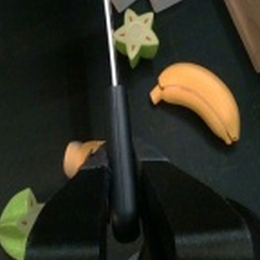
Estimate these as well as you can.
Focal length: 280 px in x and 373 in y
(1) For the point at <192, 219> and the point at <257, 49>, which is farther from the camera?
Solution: the point at <257, 49>
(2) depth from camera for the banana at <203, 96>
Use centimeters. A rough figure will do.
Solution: 26 centimetres
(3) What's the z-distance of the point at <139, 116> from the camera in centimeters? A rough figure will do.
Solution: 29 centimetres
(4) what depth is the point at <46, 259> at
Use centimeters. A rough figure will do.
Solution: 7 centimetres
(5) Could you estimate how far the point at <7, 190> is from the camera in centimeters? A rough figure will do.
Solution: 28 centimetres
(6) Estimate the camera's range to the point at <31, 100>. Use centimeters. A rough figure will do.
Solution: 30 centimetres
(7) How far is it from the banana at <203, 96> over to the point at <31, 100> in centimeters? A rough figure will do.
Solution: 18 centimetres
